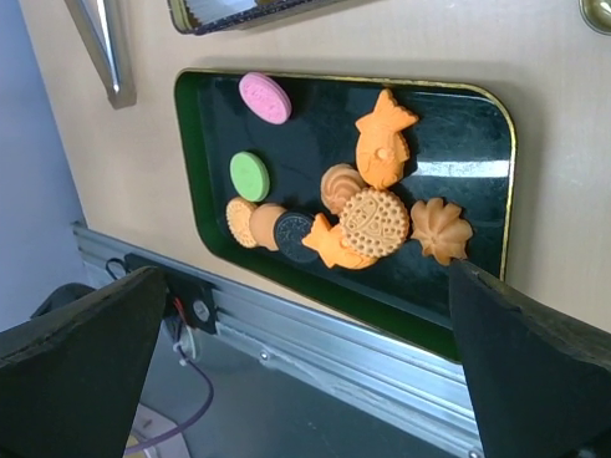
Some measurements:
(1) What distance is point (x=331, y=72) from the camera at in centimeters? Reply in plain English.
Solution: Roughly 33.9 cm.
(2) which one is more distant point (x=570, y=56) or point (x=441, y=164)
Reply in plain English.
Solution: That's point (x=441, y=164).
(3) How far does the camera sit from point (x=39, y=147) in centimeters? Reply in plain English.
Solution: It's roughly 77.8 cm from the lens.
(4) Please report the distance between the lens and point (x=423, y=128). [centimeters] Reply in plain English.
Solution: 30.1 cm from the camera.
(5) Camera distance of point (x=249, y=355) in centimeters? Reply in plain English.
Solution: About 56.3 cm.
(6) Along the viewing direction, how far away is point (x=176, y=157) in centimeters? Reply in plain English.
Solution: The camera is 52.6 cm from point (x=176, y=157).
